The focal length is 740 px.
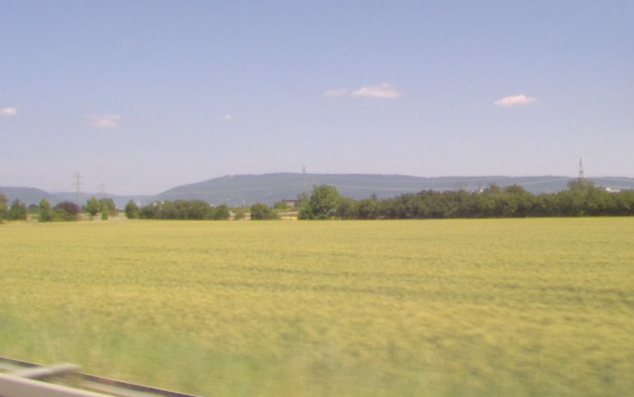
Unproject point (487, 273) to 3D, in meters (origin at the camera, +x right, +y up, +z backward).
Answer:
(5.99, -2.50, -25.55)

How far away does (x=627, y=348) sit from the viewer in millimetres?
9735

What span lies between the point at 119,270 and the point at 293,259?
26.4 ft

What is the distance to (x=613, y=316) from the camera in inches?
613

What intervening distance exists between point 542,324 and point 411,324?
3.06 meters

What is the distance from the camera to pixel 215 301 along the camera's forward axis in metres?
16.5

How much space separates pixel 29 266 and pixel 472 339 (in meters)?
25.9

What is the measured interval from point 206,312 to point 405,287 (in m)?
8.41

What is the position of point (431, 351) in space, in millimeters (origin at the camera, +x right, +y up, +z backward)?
(1603, -2035, -10181)

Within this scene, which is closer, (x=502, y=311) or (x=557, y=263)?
(x=502, y=311)

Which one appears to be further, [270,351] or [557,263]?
[557,263]

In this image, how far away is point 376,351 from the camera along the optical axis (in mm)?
10467

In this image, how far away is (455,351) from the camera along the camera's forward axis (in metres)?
9.98

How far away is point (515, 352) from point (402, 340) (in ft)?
6.57

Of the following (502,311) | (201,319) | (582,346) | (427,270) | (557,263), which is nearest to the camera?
(582,346)

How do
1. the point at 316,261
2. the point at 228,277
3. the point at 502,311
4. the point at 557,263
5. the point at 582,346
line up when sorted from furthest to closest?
the point at 316,261
the point at 557,263
the point at 228,277
the point at 502,311
the point at 582,346

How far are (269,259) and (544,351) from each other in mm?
25517

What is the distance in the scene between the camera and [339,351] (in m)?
10.7

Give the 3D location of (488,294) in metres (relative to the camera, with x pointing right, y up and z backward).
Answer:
(4.57, -2.45, -19.43)

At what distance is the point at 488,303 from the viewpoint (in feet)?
57.0

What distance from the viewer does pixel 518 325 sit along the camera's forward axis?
12.6 meters

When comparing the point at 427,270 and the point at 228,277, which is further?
the point at 427,270

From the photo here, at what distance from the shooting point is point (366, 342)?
10.8m
